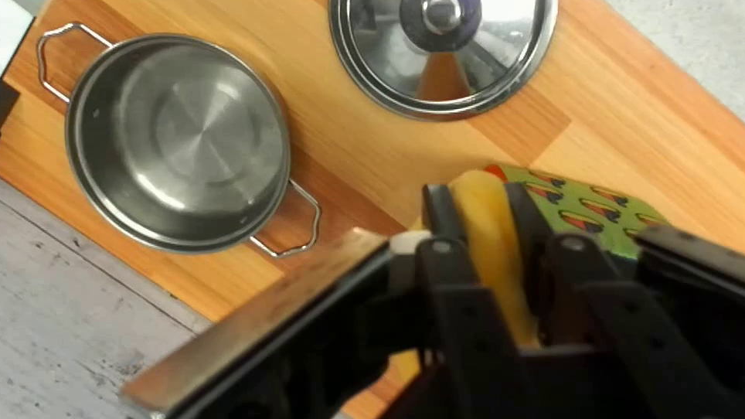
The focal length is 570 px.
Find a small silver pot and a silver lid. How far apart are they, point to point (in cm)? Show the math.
Small silver pot: pixel (175, 125), depth ≈ 27.5 cm
Silver lid: pixel (443, 5), depth ≈ 25.4 cm
Difference across the image ≈ 13.8 cm
Depth difference = 27.5 - 25.4 = 2.1 cm
Straight-line distance = √(difference across the image² + depth difference²) = √(13.8² + 2.1²) = 14.0 cm
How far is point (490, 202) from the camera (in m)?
0.148
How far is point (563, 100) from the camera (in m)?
0.265
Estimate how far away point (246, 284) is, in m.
0.298
